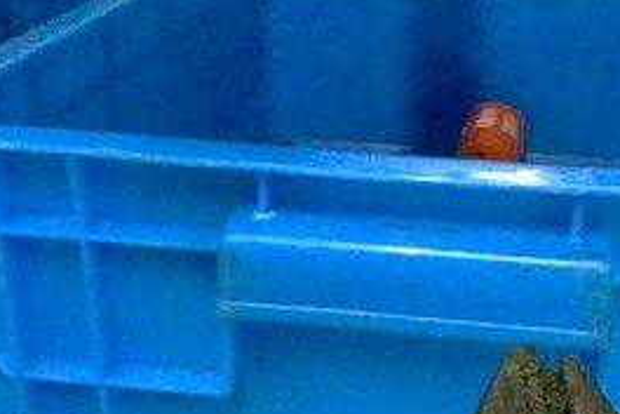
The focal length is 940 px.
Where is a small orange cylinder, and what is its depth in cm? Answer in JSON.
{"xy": [494, 128], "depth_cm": 63.5}
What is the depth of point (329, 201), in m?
0.257
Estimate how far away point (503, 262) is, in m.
0.245
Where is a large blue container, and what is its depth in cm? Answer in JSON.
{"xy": [233, 292], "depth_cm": 25.7}
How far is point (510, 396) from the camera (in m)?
0.086
